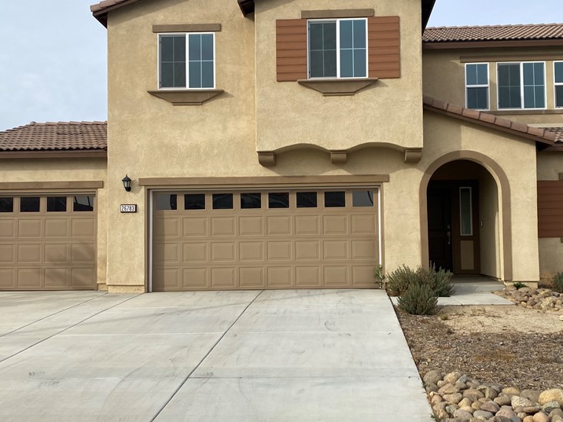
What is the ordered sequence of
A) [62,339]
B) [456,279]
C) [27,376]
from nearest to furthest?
[27,376]
[62,339]
[456,279]

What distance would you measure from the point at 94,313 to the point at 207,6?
7.60 metres

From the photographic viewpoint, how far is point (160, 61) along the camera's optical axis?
45.7 feet

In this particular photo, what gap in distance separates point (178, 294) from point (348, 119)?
5619 millimetres

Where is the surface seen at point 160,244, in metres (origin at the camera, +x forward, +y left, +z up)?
(14.01, 2.91, -0.82)

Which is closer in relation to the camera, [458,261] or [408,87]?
[408,87]

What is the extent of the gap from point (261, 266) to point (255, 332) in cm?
453

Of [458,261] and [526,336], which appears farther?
[458,261]

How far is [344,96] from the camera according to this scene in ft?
41.7

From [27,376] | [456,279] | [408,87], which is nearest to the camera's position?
[27,376]

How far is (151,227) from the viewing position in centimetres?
1398

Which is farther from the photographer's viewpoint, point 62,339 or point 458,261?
point 458,261

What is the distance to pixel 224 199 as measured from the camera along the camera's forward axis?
1390 centimetres

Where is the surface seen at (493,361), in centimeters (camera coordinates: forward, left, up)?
(704, -268, -190)

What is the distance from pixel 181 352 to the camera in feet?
26.8

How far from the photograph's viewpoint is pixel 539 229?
13579 mm

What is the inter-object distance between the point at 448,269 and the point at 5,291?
11647 millimetres

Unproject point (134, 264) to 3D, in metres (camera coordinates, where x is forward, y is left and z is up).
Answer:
(13.86, 3.47, -1.27)

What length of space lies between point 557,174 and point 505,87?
330 cm

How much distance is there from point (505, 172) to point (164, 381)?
373 inches

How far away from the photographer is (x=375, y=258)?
526 inches

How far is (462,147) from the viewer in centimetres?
1312

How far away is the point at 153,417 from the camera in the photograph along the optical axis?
576cm
